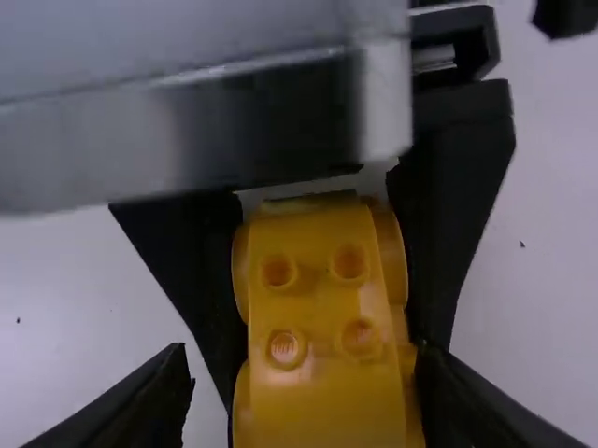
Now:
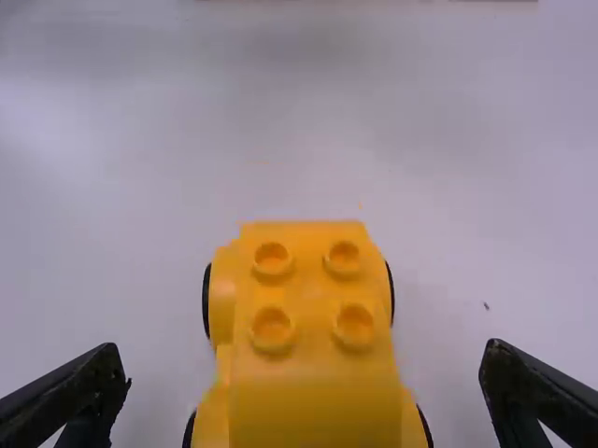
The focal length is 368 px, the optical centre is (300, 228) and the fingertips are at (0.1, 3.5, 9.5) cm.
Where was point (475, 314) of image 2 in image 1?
[510, 252]
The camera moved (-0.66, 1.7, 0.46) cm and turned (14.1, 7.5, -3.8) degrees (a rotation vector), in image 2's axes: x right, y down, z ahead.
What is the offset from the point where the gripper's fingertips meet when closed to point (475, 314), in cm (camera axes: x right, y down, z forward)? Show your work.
Match in image 1: (510, 252)
Lens distortion: small
Corrected for the turn = (510, 252) rotated by (-14.1, -7.5, 3.8) degrees = (454, 354)
Shift in y = 354 - 314 = 40 px
Pixels from centre = 354 - 228 = 126 px
Depth = (focal length * move down - pixels from centre * move ahead) / shift = (368 * 1.7 - 126 * 0.46) / 40 = (625.6 - 57.96) / 40 = 567.64 / 40 = 14.2 cm
Right of the camera = (x - centre x) * depth / focal length = (475 - 300) * 14.2 / 368 = 6.8 cm
Down from the camera = (y - centre y) * depth / focal length = (314 - 228) * 14.2 / 368 = 3.3 cm
From the fingertips = (right, down, depth) - fingertips = (6.8, 3.3, 14.2) - (0.1, 3.5, 9.5) = (6.7, -0.2, 4.7) cm
Between the fingers? no
